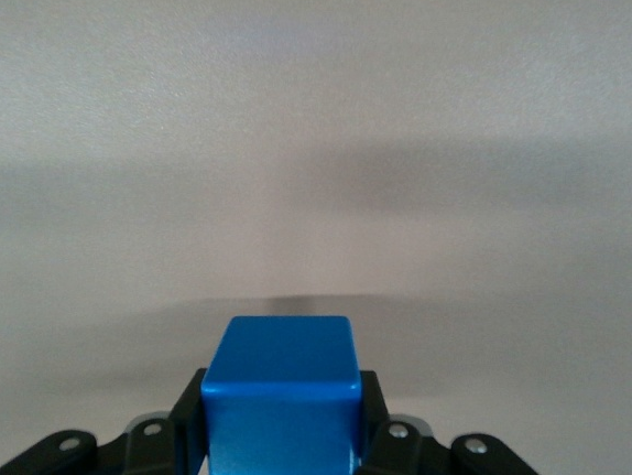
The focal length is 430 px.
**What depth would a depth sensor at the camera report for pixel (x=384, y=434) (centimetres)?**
11.2 centimeters

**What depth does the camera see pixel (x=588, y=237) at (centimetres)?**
20.6 centimeters

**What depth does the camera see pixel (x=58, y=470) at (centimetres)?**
9.7 centimeters

